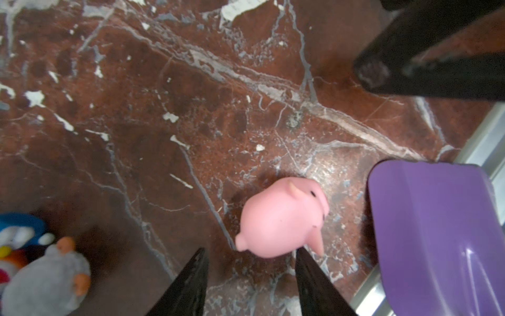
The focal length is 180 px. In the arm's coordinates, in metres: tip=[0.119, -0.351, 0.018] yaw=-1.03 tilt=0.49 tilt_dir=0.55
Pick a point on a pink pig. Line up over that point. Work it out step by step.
Pink pig: at (281, 218)
Where the gripper would land: (250, 249)
Error right in the image: about 0.014 m
Error up in the image: about 0.024 m
Image right, in the arm's axes = (cos(yaw), sin(yaw)) = (cos(-1.03), sin(-1.03)) = (0.515, -0.857)
Image up, in the arm's axes = (-sin(yaw), cos(yaw)) = (0.857, 0.515)
Move = error right * image right + error up * image up = 0.014 * (0.515, -0.857) + 0.024 * (0.857, 0.515) = (0.028, 0.000) m
Target = tip + move = (0.119, -0.351) + (0.028, 0.000) = (0.147, -0.351) m
Distance to move = sqrt(0.028^2 + 0.000^2) = 0.028 m
Lined up to begin with (within 0.02 m)? 0.028 >= 0.02, so no
